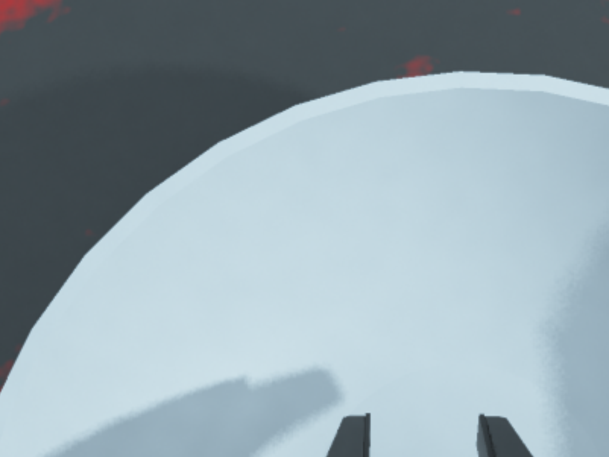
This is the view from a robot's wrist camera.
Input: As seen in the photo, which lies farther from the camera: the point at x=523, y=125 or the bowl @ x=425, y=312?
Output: bowl @ x=425, y=312
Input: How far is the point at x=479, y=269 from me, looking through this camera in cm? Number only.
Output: 15.7
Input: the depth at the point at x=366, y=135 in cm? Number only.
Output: 13.4
